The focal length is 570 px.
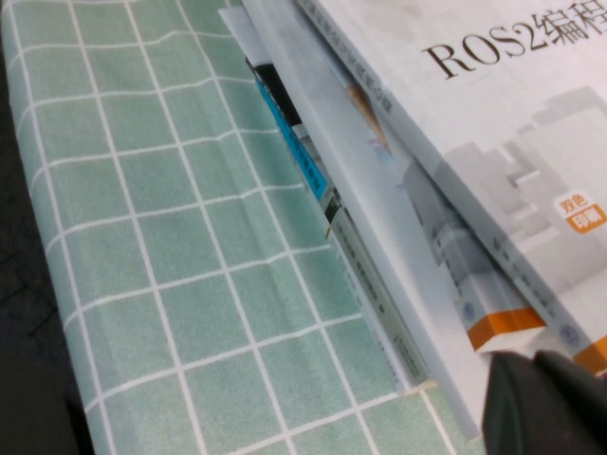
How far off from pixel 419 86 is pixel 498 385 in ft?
0.460

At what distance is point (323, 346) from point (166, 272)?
0.096 metres

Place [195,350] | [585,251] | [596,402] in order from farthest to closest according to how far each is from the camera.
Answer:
[195,350] > [585,251] > [596,402]

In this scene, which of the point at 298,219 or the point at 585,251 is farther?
the point at 298,219

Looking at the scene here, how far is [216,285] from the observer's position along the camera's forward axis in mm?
318

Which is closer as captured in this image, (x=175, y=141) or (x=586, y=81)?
(x=586, y=81)

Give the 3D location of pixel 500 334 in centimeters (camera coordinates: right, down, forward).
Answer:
(7.2, 3.6, 20.4)

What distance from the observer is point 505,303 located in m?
0.207

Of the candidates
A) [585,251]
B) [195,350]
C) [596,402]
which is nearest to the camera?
[596,402]

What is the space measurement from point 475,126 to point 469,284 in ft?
0.193

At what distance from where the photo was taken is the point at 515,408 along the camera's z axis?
9.1 centimetres

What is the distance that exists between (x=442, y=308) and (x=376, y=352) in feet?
0.284

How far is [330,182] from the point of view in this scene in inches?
12.65

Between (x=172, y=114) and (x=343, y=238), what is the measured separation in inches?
5.70

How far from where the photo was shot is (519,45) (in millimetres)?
238

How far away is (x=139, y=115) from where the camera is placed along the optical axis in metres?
0.371

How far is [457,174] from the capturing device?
197 mm

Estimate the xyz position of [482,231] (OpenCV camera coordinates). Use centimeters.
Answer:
(6.4, -0.1, 19.6)

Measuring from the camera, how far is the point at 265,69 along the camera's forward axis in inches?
13.71

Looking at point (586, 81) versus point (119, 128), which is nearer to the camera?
point (586, 81)

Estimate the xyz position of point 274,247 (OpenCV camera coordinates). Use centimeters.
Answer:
(-1.3, 0.8, 34.0)

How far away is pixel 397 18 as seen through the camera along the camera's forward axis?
239mm

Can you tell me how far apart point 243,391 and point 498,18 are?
210mm
